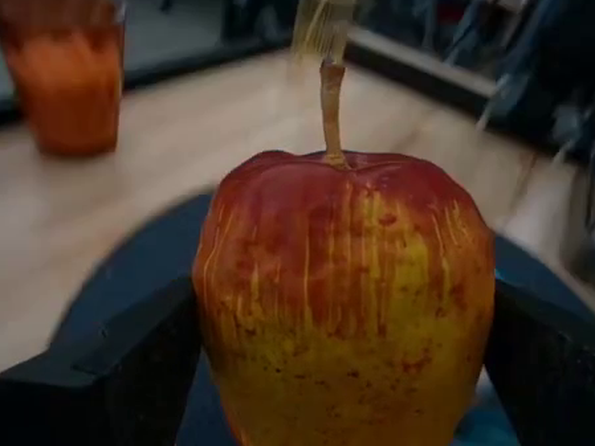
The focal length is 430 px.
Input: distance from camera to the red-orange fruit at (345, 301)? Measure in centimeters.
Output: 7.8
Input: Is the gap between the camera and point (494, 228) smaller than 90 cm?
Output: yep
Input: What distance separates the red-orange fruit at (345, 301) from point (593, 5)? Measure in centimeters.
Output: 57.2
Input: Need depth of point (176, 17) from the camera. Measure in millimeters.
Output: 3222
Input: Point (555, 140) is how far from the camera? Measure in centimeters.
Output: 55.2
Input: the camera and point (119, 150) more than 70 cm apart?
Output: nope
